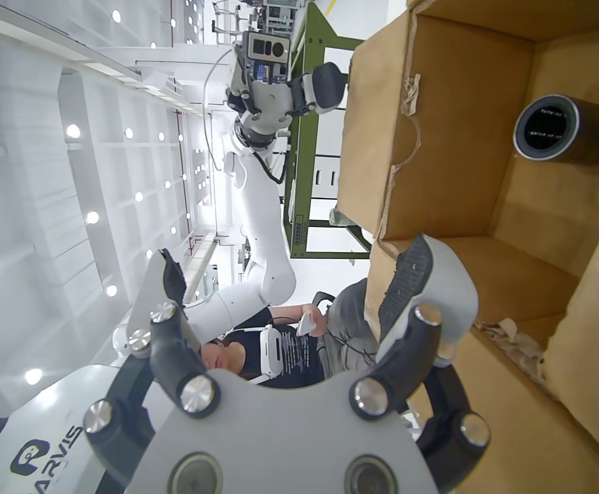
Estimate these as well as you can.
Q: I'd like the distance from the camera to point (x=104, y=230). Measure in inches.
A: 162.7 in
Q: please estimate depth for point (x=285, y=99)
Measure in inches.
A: 11.4 in
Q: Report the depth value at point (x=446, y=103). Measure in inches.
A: 9.2 in
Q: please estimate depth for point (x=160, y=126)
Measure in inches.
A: 214.2 in
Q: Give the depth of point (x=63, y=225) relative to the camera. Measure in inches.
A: 133.3 in
